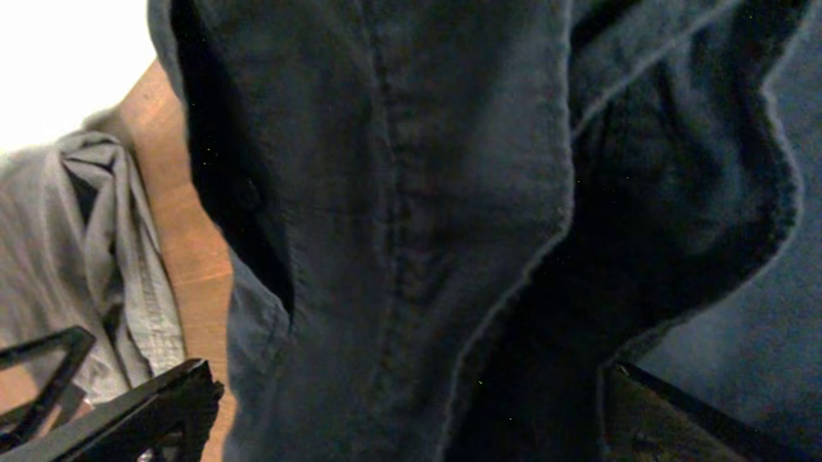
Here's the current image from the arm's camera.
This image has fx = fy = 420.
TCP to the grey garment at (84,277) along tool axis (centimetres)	19.2
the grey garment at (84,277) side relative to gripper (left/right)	left
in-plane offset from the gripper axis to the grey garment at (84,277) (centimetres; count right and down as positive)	-24.2, 8.9
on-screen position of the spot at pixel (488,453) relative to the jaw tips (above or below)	below
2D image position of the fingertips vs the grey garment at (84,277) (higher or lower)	lower
